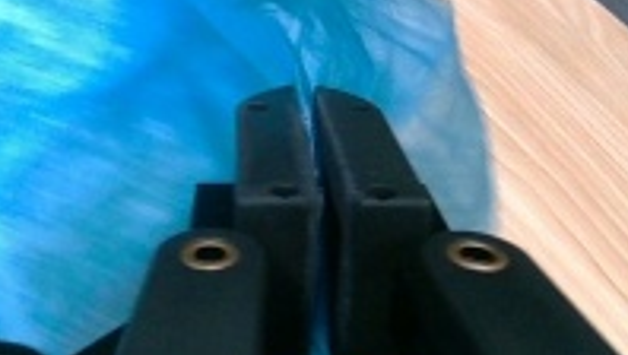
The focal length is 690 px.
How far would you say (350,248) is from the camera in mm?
80

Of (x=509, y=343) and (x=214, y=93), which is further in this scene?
(x=214, y=93)

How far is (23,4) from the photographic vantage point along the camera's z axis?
12.3cm

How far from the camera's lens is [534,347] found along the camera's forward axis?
0.196ft

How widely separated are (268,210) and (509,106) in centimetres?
33.9

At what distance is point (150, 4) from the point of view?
0.132m

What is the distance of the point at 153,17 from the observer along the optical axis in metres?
0.131

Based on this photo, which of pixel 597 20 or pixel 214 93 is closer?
pixel 214 93

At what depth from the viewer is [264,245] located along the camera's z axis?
0.260 feet

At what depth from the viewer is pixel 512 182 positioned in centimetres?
37.4

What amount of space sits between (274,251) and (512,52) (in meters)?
0.363

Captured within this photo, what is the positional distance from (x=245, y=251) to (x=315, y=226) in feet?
0.035

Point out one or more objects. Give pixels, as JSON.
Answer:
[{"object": "blue film", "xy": [39, 103]}]

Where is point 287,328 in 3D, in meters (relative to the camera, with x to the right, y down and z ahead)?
(-0.003, 0.017, 0.081)

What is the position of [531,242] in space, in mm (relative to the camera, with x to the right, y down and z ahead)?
(106, 31, 360)

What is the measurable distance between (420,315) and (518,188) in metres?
0.315

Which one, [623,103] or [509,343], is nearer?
[509,343]

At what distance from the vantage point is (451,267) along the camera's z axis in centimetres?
7.1
